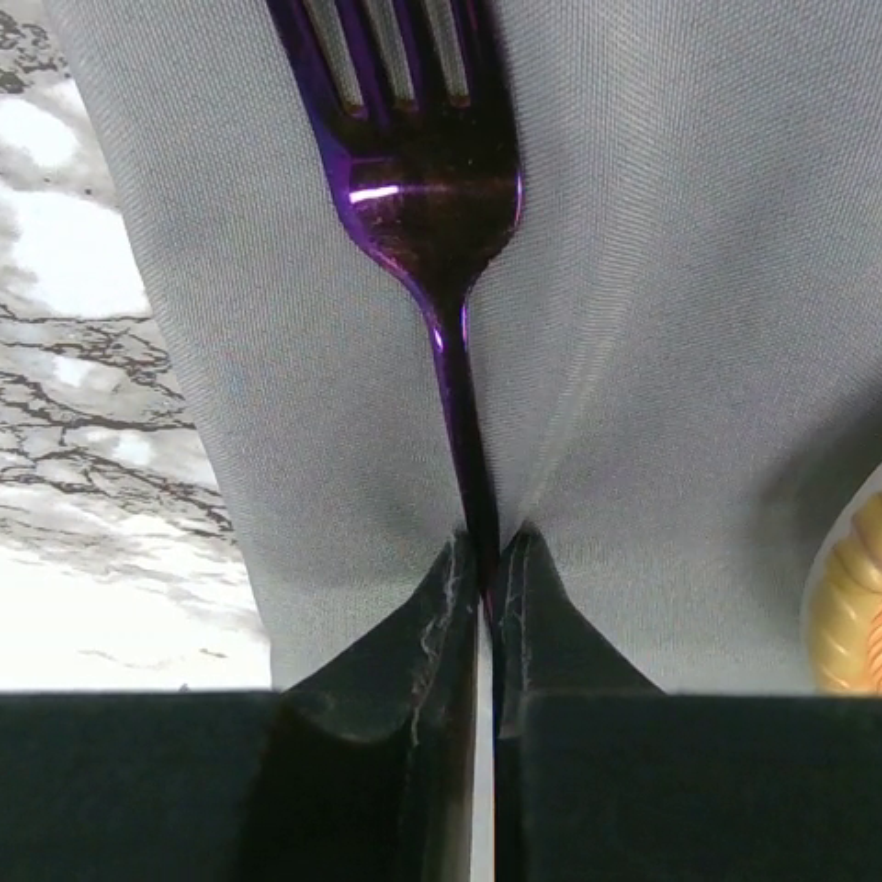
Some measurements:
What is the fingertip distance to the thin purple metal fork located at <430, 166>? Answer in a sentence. Measured at the fingertips, my distance to the thin purple metal fork located at <430, 166> is 75 millimeters.
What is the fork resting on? A grey cloth
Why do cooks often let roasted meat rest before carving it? Resting helps the meat keep more of its juices when it is cut.
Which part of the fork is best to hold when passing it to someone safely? The handle, not the tines
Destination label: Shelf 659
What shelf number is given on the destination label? The label gives shelf number 659.
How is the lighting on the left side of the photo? It is very bright there, with parts of the marbled surface washed out to white.
